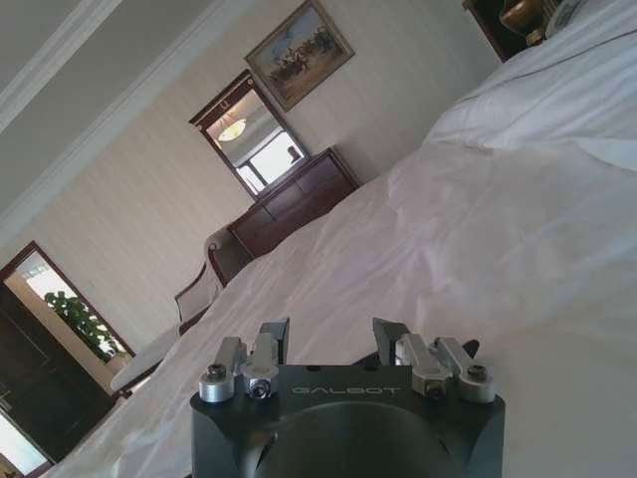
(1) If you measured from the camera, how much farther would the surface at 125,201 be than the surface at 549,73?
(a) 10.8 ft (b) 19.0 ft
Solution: a
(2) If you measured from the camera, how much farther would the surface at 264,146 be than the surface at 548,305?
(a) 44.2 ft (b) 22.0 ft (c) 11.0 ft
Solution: c
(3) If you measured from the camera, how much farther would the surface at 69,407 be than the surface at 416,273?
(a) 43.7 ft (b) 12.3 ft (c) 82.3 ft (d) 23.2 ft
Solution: b
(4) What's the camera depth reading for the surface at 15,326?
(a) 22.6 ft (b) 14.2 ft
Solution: b
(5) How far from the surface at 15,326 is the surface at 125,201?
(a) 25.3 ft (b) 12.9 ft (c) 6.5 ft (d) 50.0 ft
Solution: c
